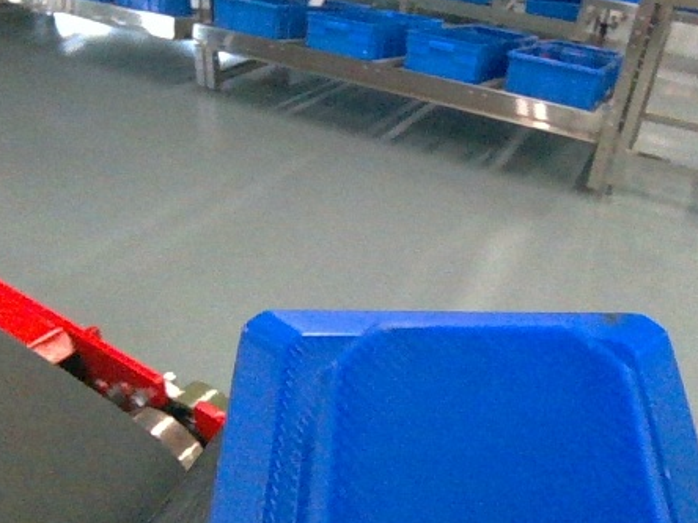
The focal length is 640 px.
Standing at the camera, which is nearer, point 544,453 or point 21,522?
point 544,453

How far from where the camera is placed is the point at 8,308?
51.4 cm

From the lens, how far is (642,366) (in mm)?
70

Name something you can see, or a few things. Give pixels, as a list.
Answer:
- shelf [393, 77]

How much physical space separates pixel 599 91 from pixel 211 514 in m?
2.536

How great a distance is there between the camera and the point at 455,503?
64 millimetres

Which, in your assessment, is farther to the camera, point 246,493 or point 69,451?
point 69,451

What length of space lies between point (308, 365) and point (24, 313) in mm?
506

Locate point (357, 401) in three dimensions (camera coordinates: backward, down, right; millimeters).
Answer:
(-67, 15, 1)

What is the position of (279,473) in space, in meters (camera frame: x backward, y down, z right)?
(-0.064, 0.022, -0.007)

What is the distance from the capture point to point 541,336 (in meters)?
0.071

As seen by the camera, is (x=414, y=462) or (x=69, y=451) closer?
(x=414, y=462)

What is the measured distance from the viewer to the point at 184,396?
470 millimetres

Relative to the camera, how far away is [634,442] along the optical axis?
6.6 centimetres

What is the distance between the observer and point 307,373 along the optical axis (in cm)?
7.0

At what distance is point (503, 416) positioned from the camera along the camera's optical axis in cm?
6.8

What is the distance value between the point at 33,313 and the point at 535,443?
520 millimetres
